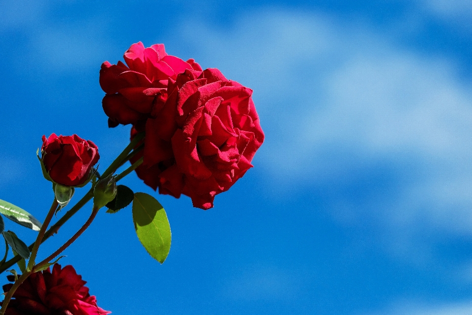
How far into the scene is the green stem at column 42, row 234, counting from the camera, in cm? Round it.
43 cm

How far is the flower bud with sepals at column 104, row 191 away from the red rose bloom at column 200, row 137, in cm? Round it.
6 cm

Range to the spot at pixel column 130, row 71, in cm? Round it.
44 cm

